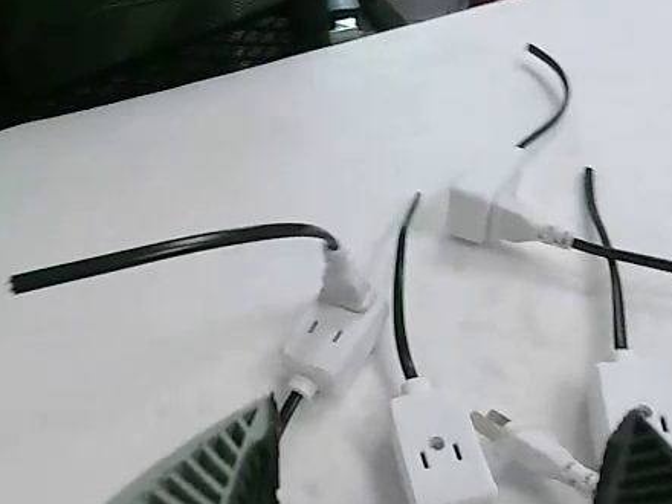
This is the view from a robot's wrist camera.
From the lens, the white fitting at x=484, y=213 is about 33.7 centimetres away.
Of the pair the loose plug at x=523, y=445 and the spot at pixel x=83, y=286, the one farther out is the spot at pixel x=83, y=286.
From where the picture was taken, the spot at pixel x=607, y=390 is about 26.5 centimetres away.
